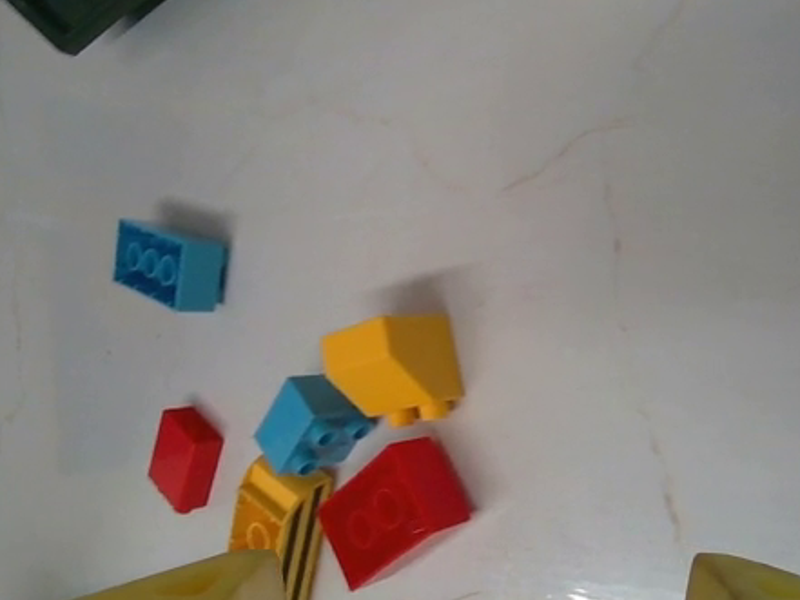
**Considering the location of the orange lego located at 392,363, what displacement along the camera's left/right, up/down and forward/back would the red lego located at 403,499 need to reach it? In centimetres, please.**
0.2 left, 4.4 up, 0.8 back

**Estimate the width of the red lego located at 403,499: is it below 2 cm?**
nope

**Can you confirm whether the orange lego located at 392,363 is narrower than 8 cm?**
yep

